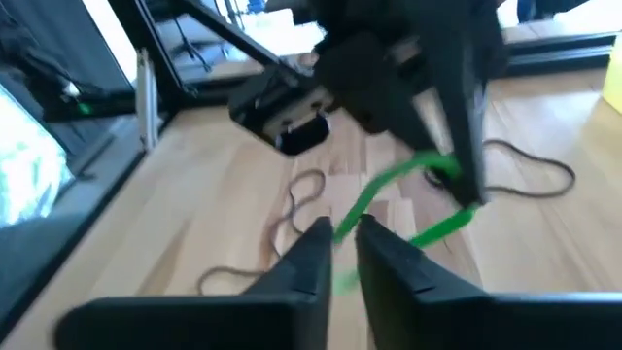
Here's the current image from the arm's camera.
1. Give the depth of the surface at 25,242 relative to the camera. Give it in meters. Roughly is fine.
Approximately 0.36 m.
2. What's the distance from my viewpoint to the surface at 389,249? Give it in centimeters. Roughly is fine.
Approximately 8 cm.
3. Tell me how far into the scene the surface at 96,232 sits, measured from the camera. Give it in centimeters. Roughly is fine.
Approximately 35 cm.
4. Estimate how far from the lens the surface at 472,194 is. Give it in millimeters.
Approximately 101 mm.
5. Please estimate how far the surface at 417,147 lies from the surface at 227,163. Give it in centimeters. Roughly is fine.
Approximately 32 cm.
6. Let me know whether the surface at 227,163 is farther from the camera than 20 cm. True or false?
True.
